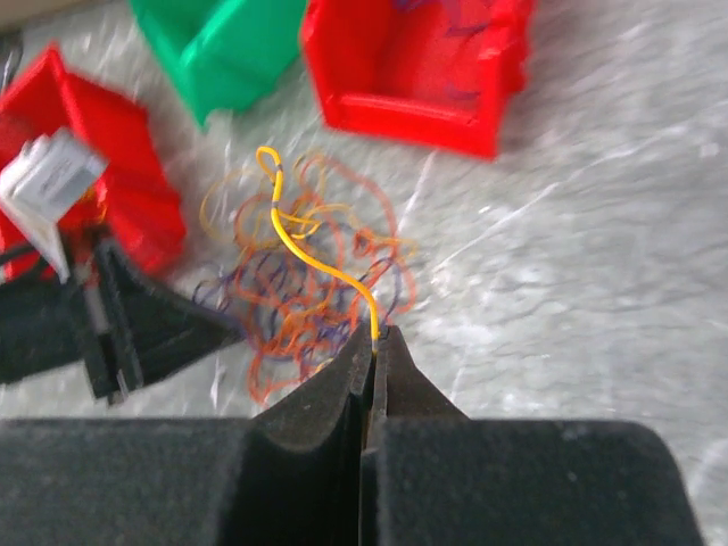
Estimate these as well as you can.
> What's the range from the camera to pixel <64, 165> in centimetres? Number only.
25.7
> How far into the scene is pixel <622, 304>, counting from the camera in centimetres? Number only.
27.6
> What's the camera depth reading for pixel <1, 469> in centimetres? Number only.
3.3
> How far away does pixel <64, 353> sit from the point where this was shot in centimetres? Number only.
29.0
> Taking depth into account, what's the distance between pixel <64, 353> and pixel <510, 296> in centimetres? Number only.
26.4
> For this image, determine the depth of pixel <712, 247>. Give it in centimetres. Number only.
25.8
